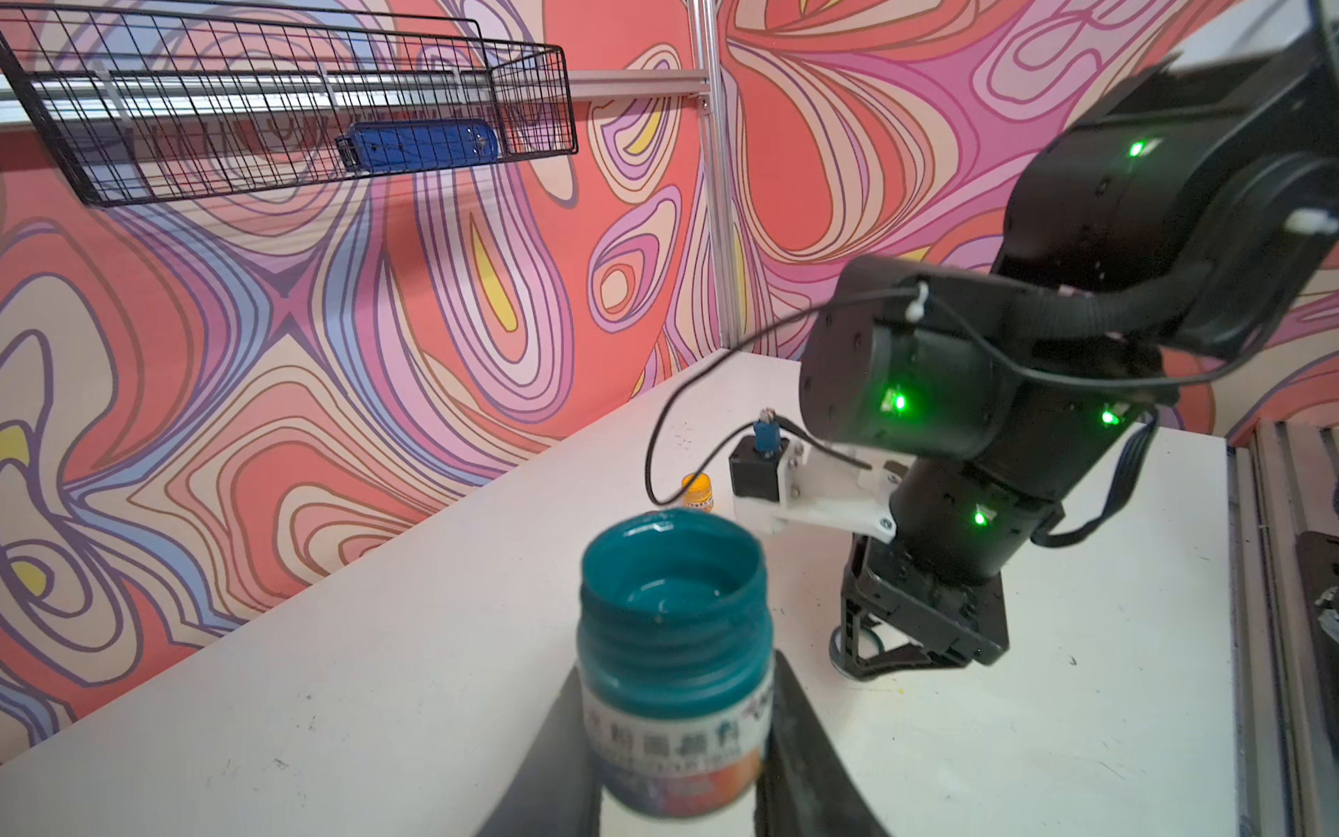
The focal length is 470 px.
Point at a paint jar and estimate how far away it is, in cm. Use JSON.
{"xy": [704, 570], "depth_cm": 8.8}
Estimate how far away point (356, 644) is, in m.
0.45
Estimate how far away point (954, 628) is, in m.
0.21
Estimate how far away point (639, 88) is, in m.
0.71
